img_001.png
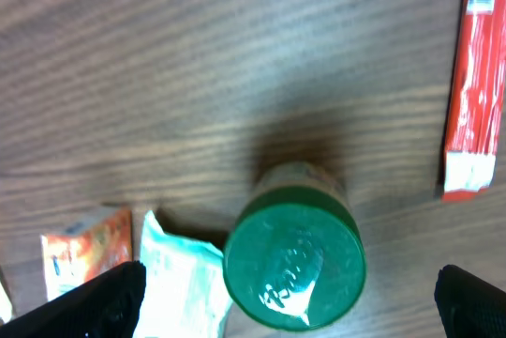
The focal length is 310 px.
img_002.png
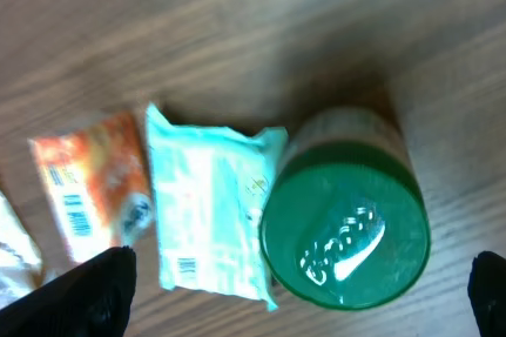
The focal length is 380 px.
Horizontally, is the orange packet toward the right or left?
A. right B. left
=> B.
